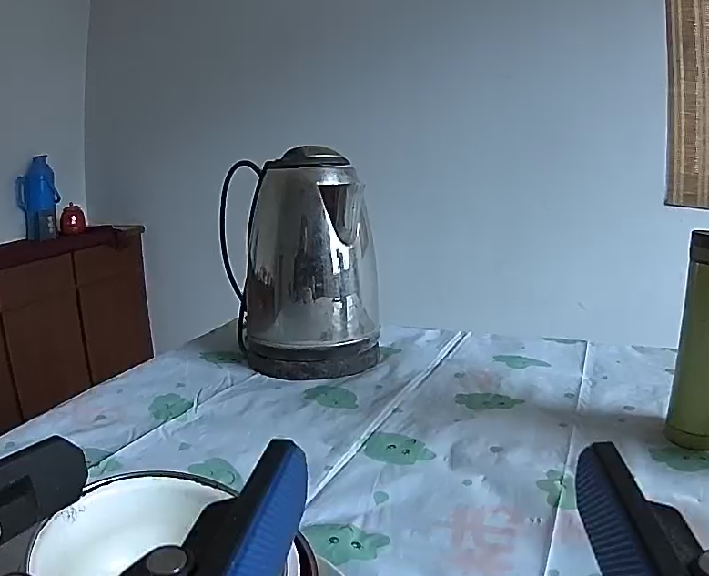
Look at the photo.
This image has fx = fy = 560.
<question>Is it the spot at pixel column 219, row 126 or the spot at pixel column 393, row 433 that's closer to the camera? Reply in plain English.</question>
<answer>Comparing how far the spot at pixel column 219, row 126 and the spot at pixel column 393, row 433 are from the camera, the nearer is the spot at pixel column 393, row 433.</answer>
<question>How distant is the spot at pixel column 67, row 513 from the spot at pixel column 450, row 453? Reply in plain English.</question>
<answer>From the spot at pixel column 450, row 453 to the spot at pixel column 67, row 513 it is 30.8 centimeters.</answer>
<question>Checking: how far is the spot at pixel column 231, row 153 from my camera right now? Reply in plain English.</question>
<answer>The range from the camera to the spot at pixel column 231, row 153 is 215.9 centimeters.</answer>
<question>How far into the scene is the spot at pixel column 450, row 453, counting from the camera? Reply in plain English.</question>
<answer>The camera is separated from the spot at pixel column 450, row 453 by 43.1 centimeters.</answer>
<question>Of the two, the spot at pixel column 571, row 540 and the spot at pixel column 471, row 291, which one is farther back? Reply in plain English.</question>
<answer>Between the spot at pixel column 571, row 540 and the spot at pixel column 471, row 291, the one lying at greater depth is the spot at pixel column 471, row 291.</answer>
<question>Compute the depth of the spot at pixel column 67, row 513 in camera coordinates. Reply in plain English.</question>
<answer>Seen from the camera, the spot at pixel column 67, row 513 lies at a depth of 20.0 centimeters.</answer>
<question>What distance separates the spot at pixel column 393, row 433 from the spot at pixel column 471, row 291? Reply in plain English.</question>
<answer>From the spot at pixel column 393, row 433 to the spot at pixel column 471, row 291 it is 142.2 centimeters.</answer>
